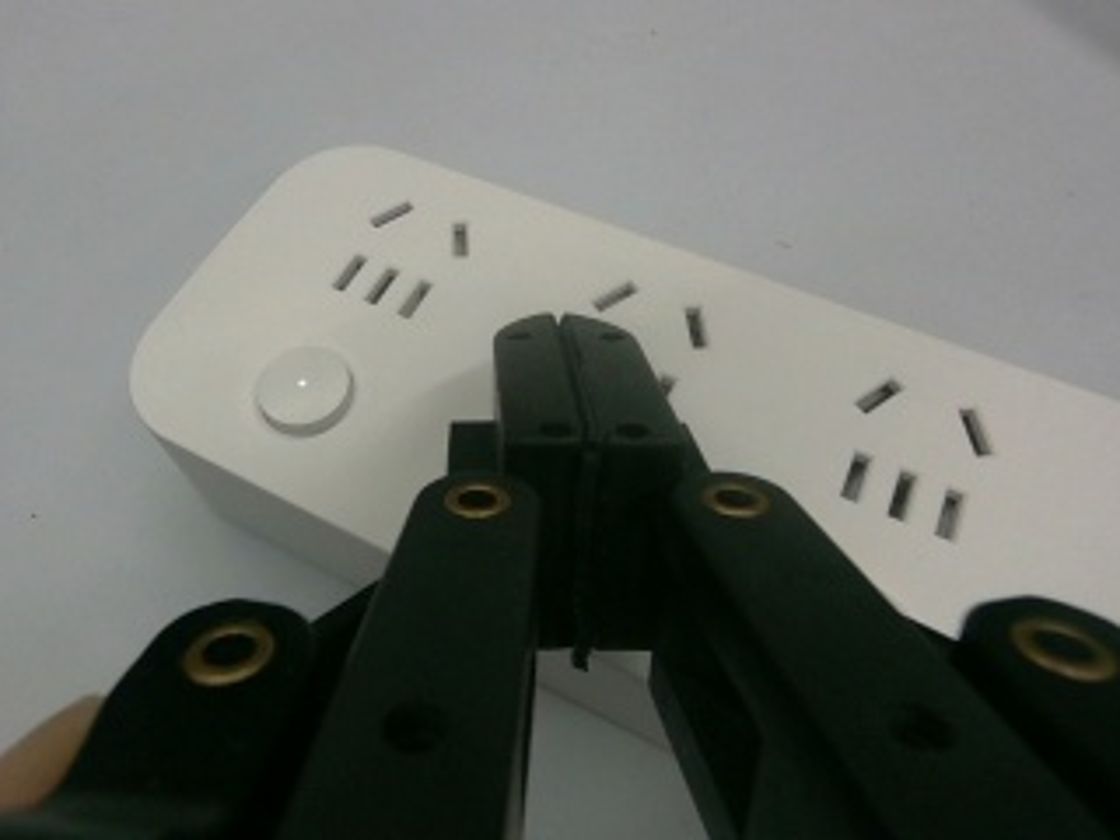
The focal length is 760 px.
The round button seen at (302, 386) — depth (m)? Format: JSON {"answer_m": 0.119}
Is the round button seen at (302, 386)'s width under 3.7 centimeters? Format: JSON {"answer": true}
